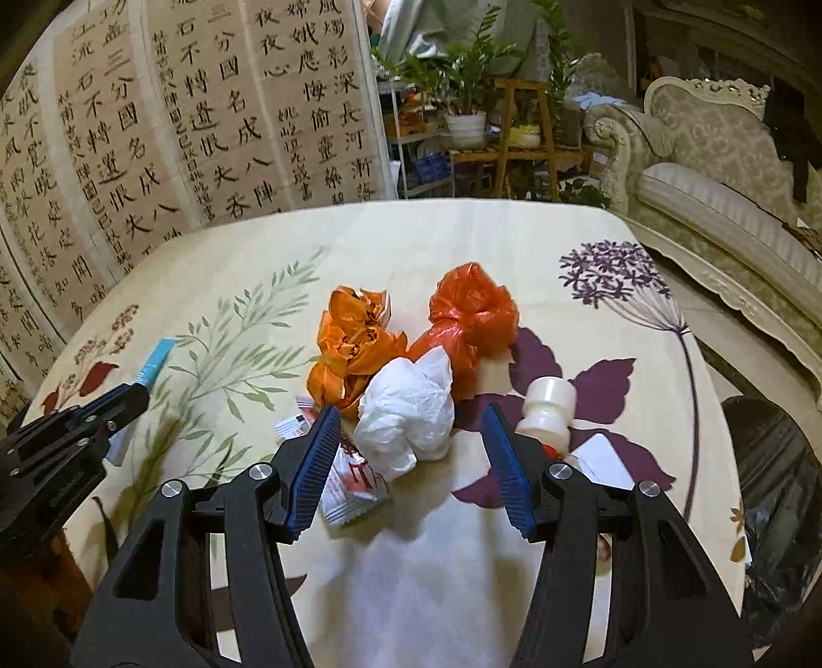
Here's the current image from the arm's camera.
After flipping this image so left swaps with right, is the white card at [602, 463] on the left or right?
Left
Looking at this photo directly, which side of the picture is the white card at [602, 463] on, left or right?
Right
